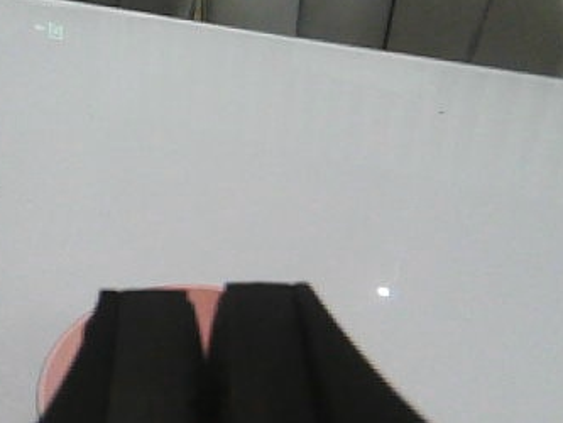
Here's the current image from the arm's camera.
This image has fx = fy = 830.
What distance is the point at <276, 246> from the camera at? ~55.9 cm
What's the spatial distance between the point at <92, 278> and the point at <139, 70>? ~32.3 cm
Which of these two is further from the camera: the point at <423, 144>, the point at <75, 225>? the point at <423, 144>
How much farther into the scene does the point at <220, 112> lie than the point at <372, 295>? ~18.9 cm
Checking: how far is the point at <139, 70> from my camera right now? ~77.5 cm
